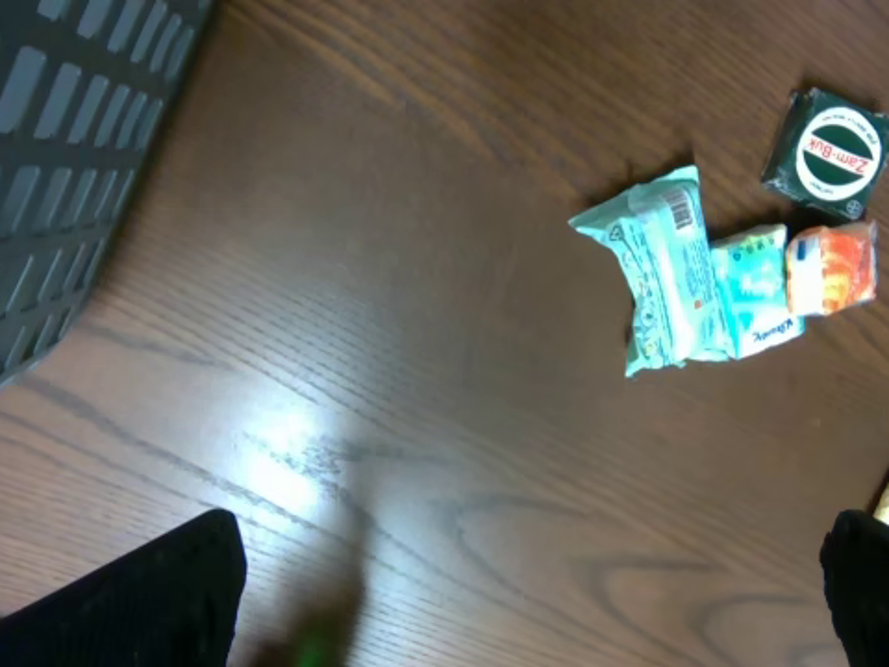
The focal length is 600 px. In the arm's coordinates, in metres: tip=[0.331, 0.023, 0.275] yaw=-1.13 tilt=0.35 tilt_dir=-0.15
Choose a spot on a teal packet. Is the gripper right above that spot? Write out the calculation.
Teal packet: pixel (649, 223)
Spot straight below the gripper: (435, 311)
Gap right in the picture ≈ 0.122 m
Gap up in the picture ≈ 0.054 m
Picture right, in the arm's axes = (cos(yaw), sin(yaw)) = (cos(-1.13), sin(-1.13)) = (0.427, -0.904)
Picture up, in the arm's axes = (-sin(yaw), cos(yaw)) = (0.904, 0.427)
Move = gap right × picture right + gap up × picture up = 0.122 × (0.427, -0.904) + 0.054 × (0.904, 0.427) = (0.101, -0.087) m
Goal = tip + move = (0.331, 0.023) + (0.101, -0.087) = (0.432, -0.064) m
Distance to move = √(0.101² + (-0.087)²) = 0.133 m
Lined up (within 0.02 m)? 0.133 ≥ 0.02, so no
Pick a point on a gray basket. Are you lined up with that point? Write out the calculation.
Gray basket: pixel (56, 71)
Spot straight below the gripper: (435, 311)
Gap right in the picture ≈ -0.131 m
Gap up in the picture ≈ 0.102 m
Picture right, in the arm's axes = (cos(yaw), sin(yaw)) = (cos(-1.13), sin(-1.13)) = (0.427, -0.904)
Picture up, in the arm's axes = (-sin(yaw), cos(yaw)) = (0.904, 0.427)
Move = gap right × picture right + gap up × picture up = -0.131 × (0.427, -0.904) + 0.102 × (0.904, 0.427) = (0.036, 0.162) m
Goal = tip + move = (0.331, 0.023) + (0.036, 0.162) = (0.367, 0.185) m
Distance to move = √(0.036² + 0.162²) = 0.166 m
Lined up (within 0.02 m)? 0.166 ≥ 0.02, so no
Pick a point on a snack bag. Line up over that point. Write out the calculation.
Snack bag: pixel (830, 252)
Spot straight below the gripper: (435, 311)
Gap right in the picture ≈ 0.228 m
Gap up in the picture ≈ 0.038 m
Picture right, in the arm's axes = (cos(yaw), sin(yaw)) = (cos(-1.13), sin(-1.13)) = (0.427, -0.904)
Picture up, in the arm's axes = (-sin(yaw), cos(yaw)) = (0.904, 0.427)
Move = gap right × picture right + gap up × picture up = 0.228 × (0.427, -0.904) + 0.038 × (0.904, 0.427) = (0.132, -0.190) m
Goal = tip + move = (0.331, 0.023) + (0.132, -0.190) = (0.463, -0.167) m
Distance to move = √(0.132² + (-0.190)²) = 0.231 m
Lined up before the move (within 0.02 m)? 0.231 ≥ 0.02, so no
